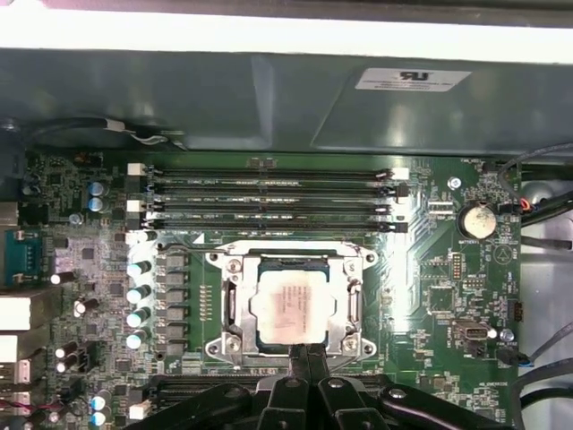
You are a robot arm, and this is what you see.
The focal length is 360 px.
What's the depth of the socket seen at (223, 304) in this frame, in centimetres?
That's 20.8 cm.
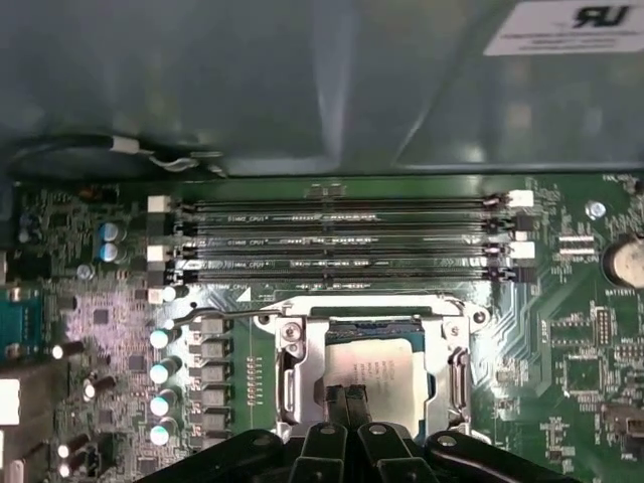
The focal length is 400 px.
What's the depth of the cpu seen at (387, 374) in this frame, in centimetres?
That's 16.6 cm.
